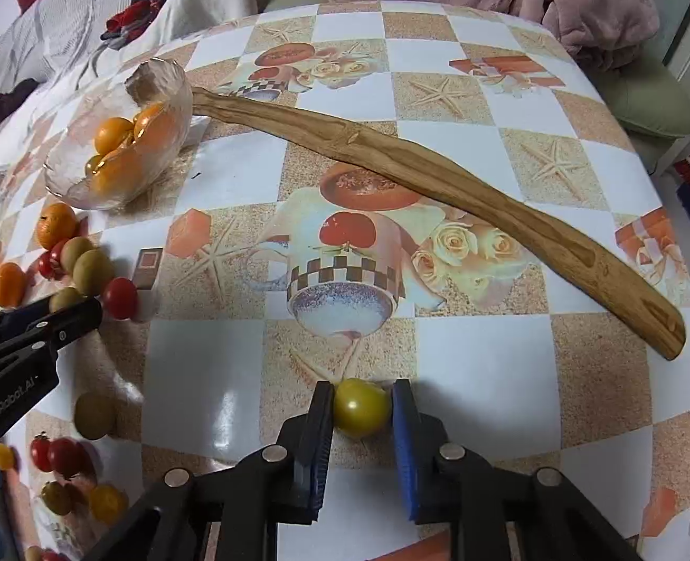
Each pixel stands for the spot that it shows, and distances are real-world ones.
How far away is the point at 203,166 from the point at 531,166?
0.20 m

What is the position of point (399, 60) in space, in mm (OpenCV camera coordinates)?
(41, -179, 216)

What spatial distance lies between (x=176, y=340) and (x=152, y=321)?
2.1cm

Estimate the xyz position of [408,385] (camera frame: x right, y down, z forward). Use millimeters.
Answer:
(23, 38, 112)

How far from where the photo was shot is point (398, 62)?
0.704 feet

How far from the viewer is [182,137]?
17.9 centimetres

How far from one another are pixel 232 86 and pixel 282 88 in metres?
0.05

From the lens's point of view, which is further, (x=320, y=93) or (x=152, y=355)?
(x=320, y=93)

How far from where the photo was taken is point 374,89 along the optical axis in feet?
0.66

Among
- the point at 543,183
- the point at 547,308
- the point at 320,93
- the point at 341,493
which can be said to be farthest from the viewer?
the point at 320,93

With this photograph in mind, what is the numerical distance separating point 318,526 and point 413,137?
208mm

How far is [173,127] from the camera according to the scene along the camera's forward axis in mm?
163

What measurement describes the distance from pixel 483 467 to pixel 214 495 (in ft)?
0.22

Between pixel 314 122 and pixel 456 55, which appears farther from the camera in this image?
pixel 456 55

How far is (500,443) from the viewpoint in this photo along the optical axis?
0.366 feet

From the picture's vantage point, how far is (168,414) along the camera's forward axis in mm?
129

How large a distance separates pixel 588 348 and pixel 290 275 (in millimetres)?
149

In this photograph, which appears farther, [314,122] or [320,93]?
[320,93]

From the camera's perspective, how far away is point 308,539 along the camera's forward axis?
103 millimetres

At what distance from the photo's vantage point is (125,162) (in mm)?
145

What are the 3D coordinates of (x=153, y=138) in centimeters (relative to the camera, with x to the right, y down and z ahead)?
(-11.1, -8.4, 15.1)

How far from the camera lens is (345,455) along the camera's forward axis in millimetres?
117

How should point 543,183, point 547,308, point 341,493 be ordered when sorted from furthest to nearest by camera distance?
point 543,183 → point 547,308 → point 341,493
